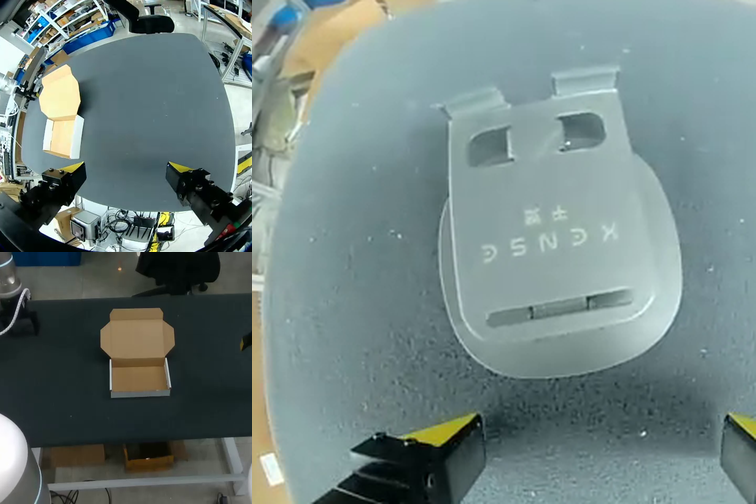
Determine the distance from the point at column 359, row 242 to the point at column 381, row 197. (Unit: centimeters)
2.1
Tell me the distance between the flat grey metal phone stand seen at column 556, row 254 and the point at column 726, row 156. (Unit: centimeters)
8.1
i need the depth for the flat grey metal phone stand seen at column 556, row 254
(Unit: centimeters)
9.5
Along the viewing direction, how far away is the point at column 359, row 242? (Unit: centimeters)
13.9
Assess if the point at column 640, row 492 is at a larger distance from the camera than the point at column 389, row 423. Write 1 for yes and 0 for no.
0
